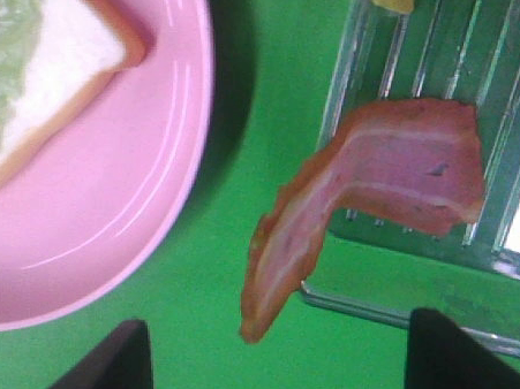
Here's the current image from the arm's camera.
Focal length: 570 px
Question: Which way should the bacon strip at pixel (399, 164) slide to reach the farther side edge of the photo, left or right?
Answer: left

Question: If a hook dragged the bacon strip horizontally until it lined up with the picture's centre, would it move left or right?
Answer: left

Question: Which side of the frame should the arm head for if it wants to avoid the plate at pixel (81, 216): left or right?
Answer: right

